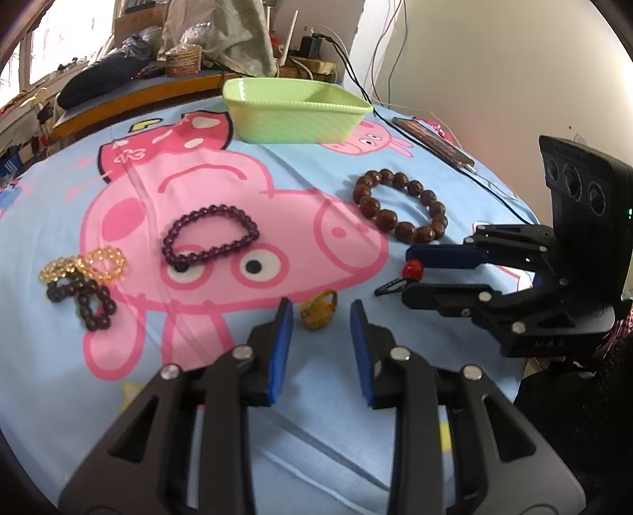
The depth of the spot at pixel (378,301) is 14.1 centimetres.
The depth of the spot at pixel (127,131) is 24.2 centimetres.
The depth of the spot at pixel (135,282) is 11.3 centimetres.
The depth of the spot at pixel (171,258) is 12.6 centimetres.
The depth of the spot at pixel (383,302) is 14.1 centimetres.
